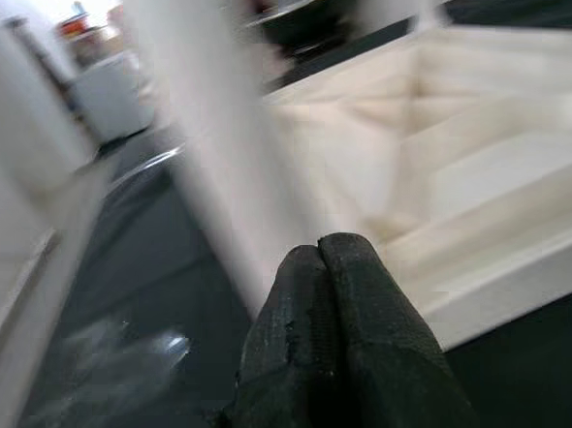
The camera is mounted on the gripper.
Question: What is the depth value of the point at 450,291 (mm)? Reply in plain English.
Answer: The distance between the camera and the point at 450,291 comes out to 189 millimetres.

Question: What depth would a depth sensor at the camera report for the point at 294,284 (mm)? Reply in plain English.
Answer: The picture puts the point at 294,284 at a depth of 73 millimetres.

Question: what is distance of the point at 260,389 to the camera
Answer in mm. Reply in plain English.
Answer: The picture puts the point at 260,389 at a depth of 61 millimetres.

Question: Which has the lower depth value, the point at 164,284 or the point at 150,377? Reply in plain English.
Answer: Looking at the point at 164,284 and the point at 150,377, what sits nearer the lens is the point at 150,377.

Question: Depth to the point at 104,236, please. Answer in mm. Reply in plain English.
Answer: In camera coordinates, the point at 104,236 has a depth of 455 millimetres.

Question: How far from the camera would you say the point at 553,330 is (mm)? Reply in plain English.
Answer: From the viewpoint of this photo, the point at 553,330 is 178 millimetres away.

